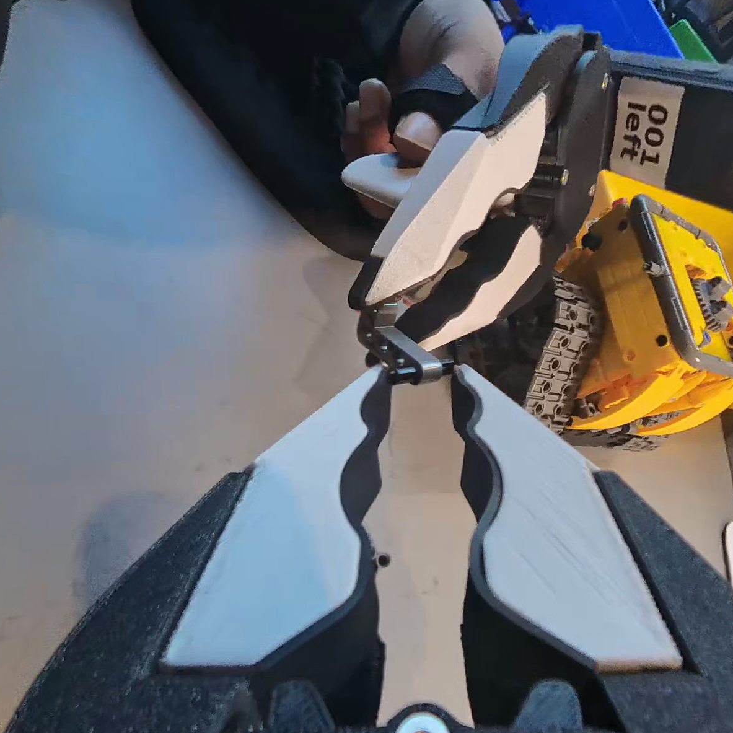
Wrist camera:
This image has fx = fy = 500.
What is the Euclidean distance between the yellow tracked toy vehicle near <657, 315> and the surface at <188, 175>? In cm, please. A rough figure will do. Return JSON.
Answer:
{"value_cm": 22}
What is the Euclidean distance between the surface at <69, 492> and the beam near <399, 350>? In cm, please. A rough figure will do. Return JSON.
Answer:
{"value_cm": 12}
What is the Euclidean distance between the surface at <362, 226> and the surface at <572, 500>? In cm, please. A rough figure will do. Return JSON.
Answer:
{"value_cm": 22}
What is the Euclidean distance between the surface at <616, 608> and the surface at <437, 183>? In cm, please. A rough figure will do. Return JSON.
Answer:
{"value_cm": 12}
Depth estimate for the surface at <437, 183>, please. In cm, please. A rough figure will do. Return JSON.
Answer:
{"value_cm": 15}
How much more distant than the beam near <399, 350> is the surface at <188, 175>? In cm, please. A rough figure will do. Return JSON.
Answer:
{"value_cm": 11}
What is the depth value of the surface at <362, 226>? In cm, please. A rough figure will do. Return JSON.
Answer:
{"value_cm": 28}
How far off is the yellow tracked toy vehicle near <657, 315> from whoever took this picture? In cm, please. A rough figure will do. Return JSON.
Answer:
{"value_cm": 22}
